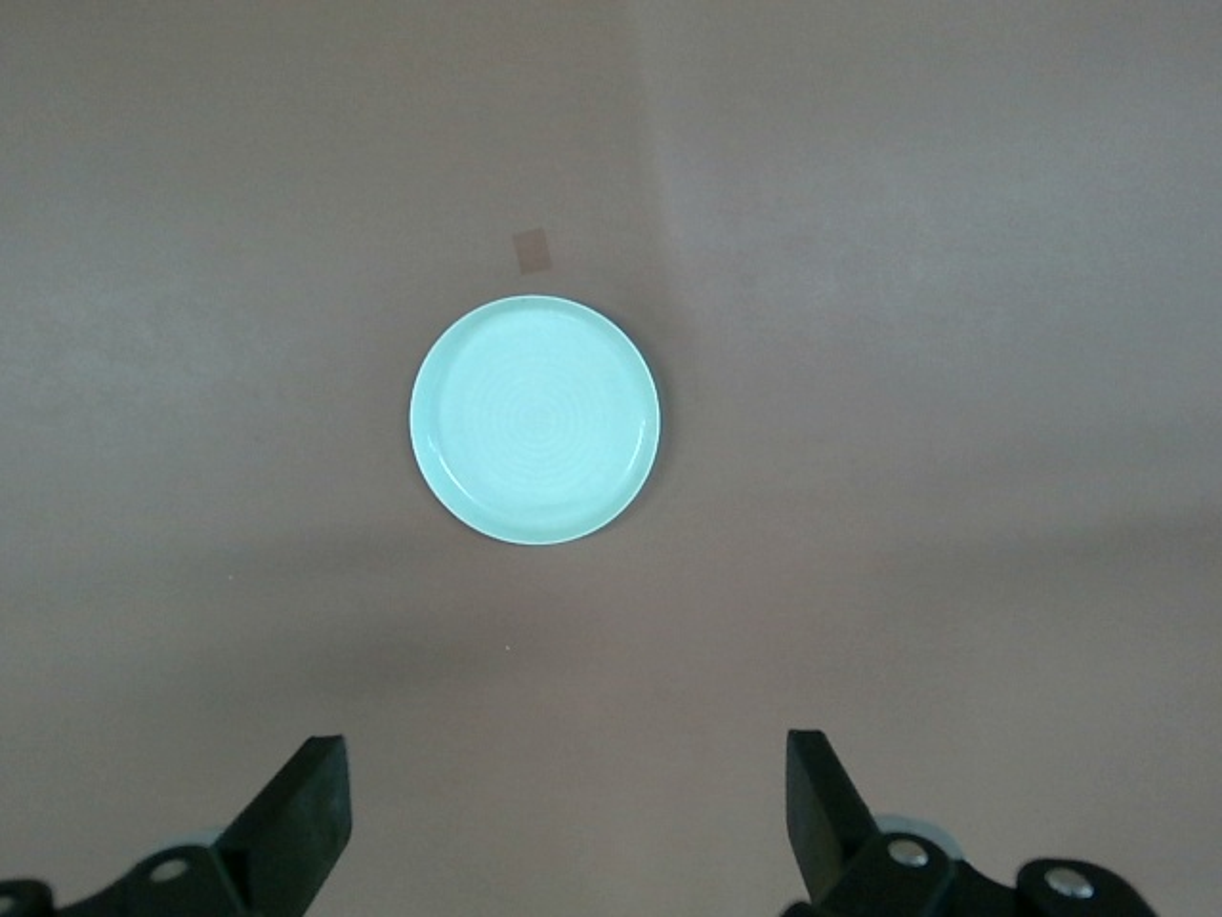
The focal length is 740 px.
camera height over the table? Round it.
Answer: 56cm
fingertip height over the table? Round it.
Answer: 41cm
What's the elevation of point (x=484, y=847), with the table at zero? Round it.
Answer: 0cm
